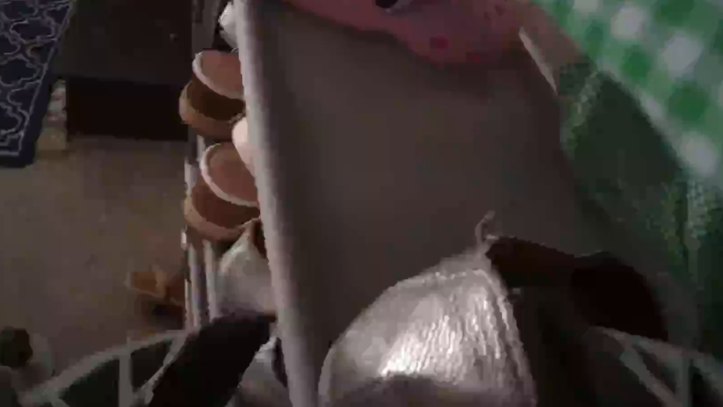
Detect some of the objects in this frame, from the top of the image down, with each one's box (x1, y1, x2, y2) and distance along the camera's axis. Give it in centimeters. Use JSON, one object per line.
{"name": "brown slipper", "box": [193, 51, 244, 100], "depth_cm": 36.5}
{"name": "brown slipper", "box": [179, 78, 244, 140], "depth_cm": 37.8}
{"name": "brown slipper", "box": [200, 143, 258, 207], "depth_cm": 30.2}
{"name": "brown slipper", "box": [183, 180, 258, 242], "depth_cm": 31.9}
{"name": "metallic silver shoe", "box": [214, 218, 276, 316], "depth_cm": 29.5}
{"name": "tan sandal", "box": [125, 266, 185, 309], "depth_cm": 75.6}

